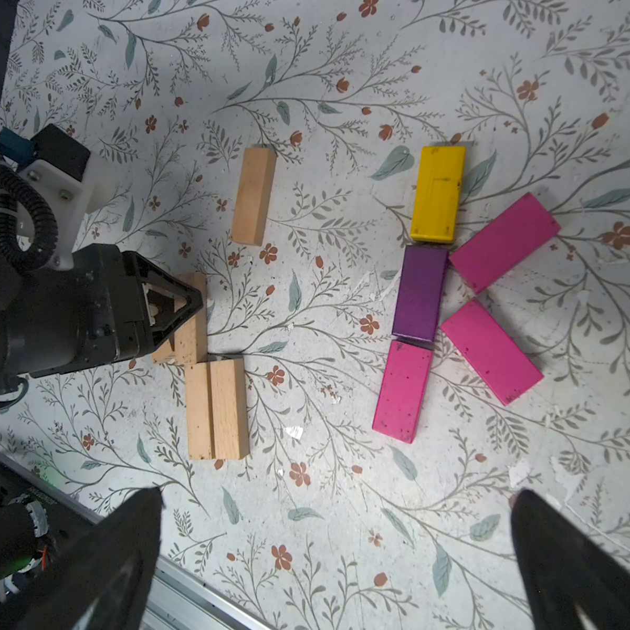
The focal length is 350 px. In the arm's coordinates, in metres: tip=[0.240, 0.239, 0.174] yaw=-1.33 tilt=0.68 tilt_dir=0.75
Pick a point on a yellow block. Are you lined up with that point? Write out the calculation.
Yellow block: at (438, 192)
Spot straight below the gripper: (427, 415)
Offset right in the picture ≈ 0.014 m
Offset up in the picture ≈ 0.141 m
Picture right, in the arm's axes = (cos(yaw), sin(yaw)) = (cos(-1.33), sin(-1.33)) = (0.238, -0.971)
Picture up, in the arm's axes = (-sin(yaw), cos(yaw)) = (0.971, 0.238)
Move = offset right × picture right + offset up × picture up = 0.014 × (0.238, -0.971) + 0.141 × (0.971, 0.238) = (0.140, 0.020) m
Goal = tip + move = (0.240, 0.239) + (0.140, 0.020) = (0.380, 0.259) m
Length of the move = √(0.140² + 0.020²) = 0.141 m
Lined up (within 0.02 m)? 0.141 ≥ 0.02, so no
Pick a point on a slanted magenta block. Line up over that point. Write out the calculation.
Slanted magenta block: at (506, 242)
Spot straight below the gripper: (427, 415)
Offset right in the picture ≈ 0.055 m
Offset up in the picture ≈ 0.105 m
Picture right, in the arm's axes = (cos(yaw), sin(yaw)) = (cos(-1.33), sin(-1.33)) = (0.238, -0.971)
Picture up, in the arm's axes = (-sin(yaw), cos(yaw)) = (0.971, 0.238)
Move = offset right × picture right + offset up × picture up = 0.055 × (0.238, -0.971) + 0.105 × (0.971, 0.238) = (0.115, -0.028) m
Goal = tip + move = (0.240, 0.239) + (0.115, -0.028) = (0.355, 0.211) m
Length of the move = √(0.115² + (-0.028)²) = 0.118 m
Already lined up (within 0.02 m)? 0.118 ≥ 0.02, so no
